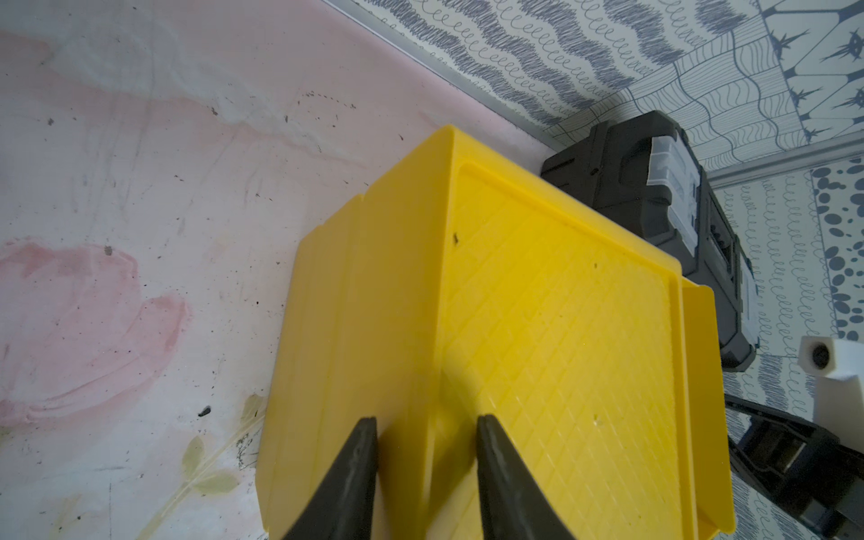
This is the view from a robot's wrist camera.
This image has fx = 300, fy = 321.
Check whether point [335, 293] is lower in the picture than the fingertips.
No
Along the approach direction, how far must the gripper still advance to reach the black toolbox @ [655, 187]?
269 millimeters
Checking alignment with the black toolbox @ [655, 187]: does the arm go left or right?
Right
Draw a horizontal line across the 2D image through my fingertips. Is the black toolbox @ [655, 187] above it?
Yes
